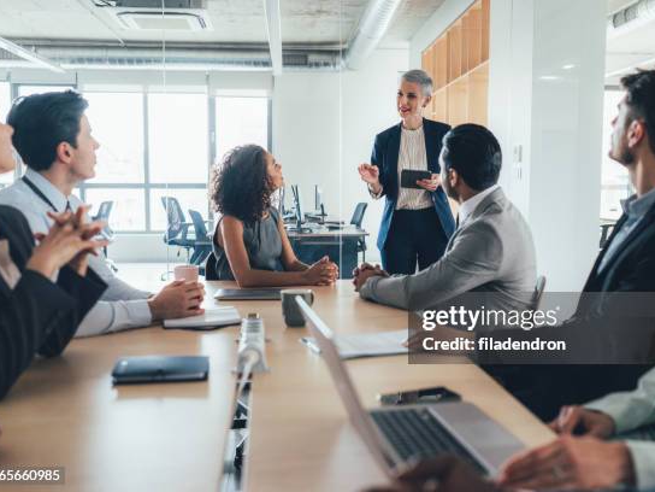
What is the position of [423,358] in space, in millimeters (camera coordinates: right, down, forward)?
(236, 277, 1549)

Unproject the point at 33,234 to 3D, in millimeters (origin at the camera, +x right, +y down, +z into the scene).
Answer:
(-742, -29, 1608)

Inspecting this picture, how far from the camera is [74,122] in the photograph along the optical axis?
6.70 feet

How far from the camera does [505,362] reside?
1747 mm

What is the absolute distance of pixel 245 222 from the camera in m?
2.92

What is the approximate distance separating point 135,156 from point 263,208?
148 inches

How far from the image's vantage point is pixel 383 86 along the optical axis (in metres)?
6.56

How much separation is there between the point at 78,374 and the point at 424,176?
245 cm

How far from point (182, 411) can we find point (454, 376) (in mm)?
602

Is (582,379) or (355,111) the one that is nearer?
(582,379)

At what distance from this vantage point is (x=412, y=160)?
3.80 meters

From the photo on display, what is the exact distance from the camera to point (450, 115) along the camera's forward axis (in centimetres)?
698

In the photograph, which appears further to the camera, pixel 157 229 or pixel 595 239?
pixel 157 229

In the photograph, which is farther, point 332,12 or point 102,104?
point 332,12

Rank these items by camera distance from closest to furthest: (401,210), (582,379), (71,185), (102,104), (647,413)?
(647,413) < (582,379) < (71,185) < (401,210) < (102,104)

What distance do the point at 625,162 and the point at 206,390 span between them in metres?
1.30

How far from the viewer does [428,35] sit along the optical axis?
7471 millimetres

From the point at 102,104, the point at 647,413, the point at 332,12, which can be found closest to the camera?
the point at 647,413

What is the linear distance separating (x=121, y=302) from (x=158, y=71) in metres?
4.93

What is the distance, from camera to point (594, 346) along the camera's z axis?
168 cm

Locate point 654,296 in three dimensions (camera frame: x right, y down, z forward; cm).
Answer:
(81, 12, 154)

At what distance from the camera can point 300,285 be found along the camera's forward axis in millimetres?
2748

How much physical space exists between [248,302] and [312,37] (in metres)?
5.56
